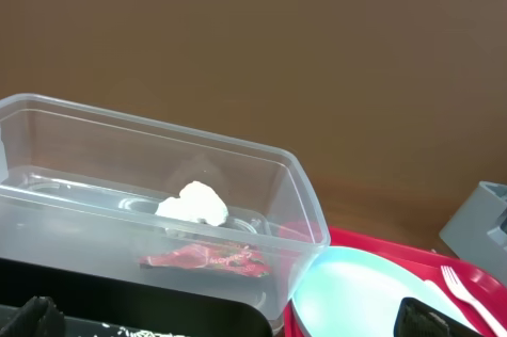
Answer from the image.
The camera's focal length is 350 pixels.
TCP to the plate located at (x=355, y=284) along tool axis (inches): 9
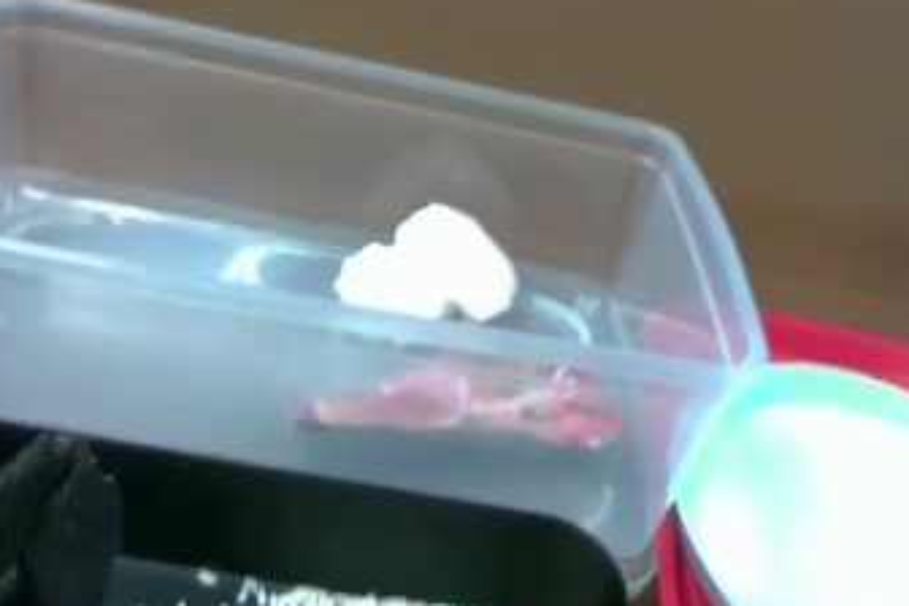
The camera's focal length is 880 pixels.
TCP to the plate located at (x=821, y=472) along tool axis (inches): 8
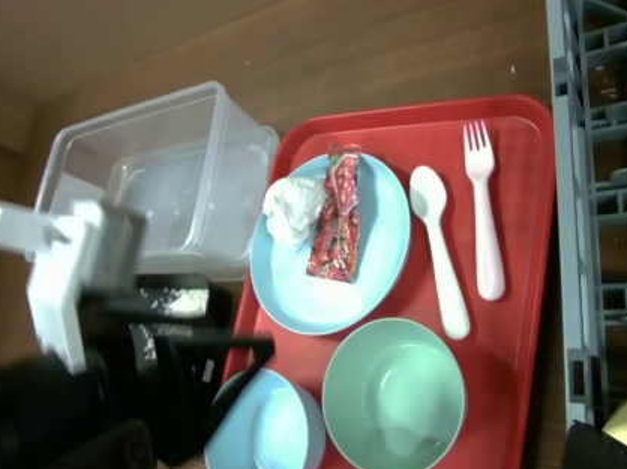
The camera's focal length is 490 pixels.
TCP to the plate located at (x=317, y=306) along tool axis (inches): 14
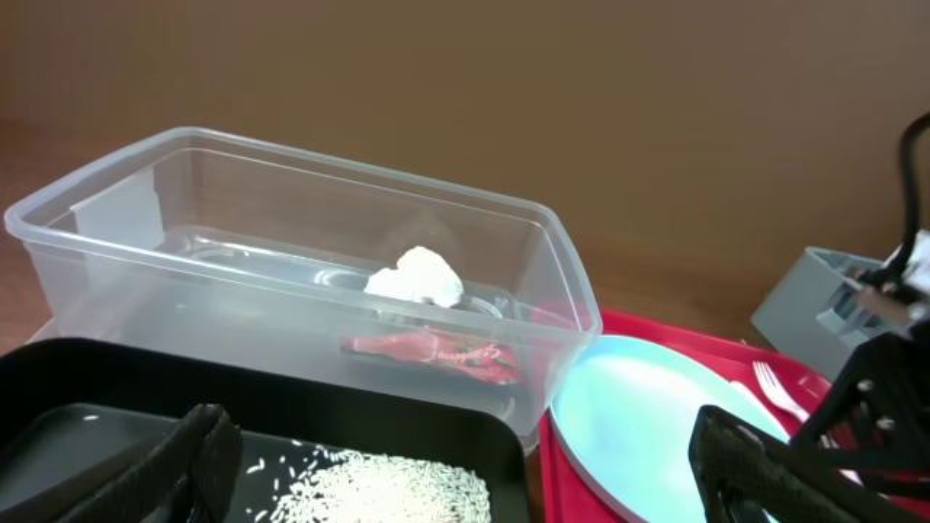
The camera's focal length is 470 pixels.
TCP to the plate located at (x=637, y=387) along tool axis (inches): 9
